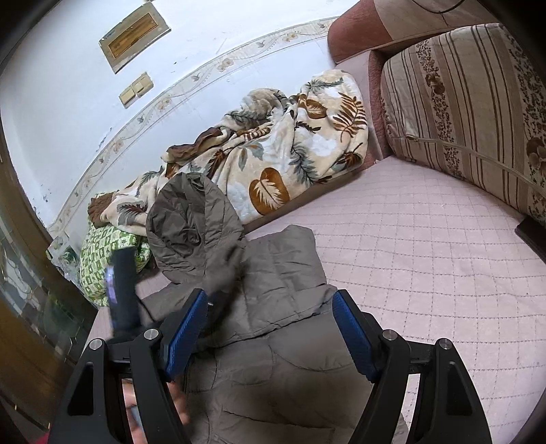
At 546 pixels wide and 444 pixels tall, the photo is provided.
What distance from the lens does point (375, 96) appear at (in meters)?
0.47

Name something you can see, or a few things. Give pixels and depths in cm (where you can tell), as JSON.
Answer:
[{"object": "floral border strip", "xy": [191, 82], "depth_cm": 64.4}, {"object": "framed plaque", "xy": [135, 38]}, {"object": "pink quilted bed cover", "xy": [426, 238], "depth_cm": 27.9}, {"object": "green-and-white patterned pillow", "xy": [102, 253], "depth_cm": 58.5}, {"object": "reddish-brown padded headboard", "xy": [355, 31]}]

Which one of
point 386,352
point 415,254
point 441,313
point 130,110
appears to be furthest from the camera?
point 130,110

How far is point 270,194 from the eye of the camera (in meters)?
0.56

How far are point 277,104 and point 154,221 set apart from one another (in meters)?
0.55

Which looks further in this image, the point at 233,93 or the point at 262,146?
the point at 233,93

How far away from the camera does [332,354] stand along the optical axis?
7.97 inches

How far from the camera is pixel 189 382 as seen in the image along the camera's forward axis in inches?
9.90

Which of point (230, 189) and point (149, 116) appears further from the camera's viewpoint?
point (149, 116)

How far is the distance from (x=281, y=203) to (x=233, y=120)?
14.00 inches

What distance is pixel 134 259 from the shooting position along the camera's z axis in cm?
17.3

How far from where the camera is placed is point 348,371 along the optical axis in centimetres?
17.5

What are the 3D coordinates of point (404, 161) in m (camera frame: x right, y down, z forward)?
(0.398, -0.220, 0.499)

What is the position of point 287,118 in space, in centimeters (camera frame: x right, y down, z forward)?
(5.6, -35.4, 56.6)

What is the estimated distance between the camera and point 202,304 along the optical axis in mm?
103

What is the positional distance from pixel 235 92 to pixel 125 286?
0.82 meters

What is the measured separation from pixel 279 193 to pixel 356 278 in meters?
0.32

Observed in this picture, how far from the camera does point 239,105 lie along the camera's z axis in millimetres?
647
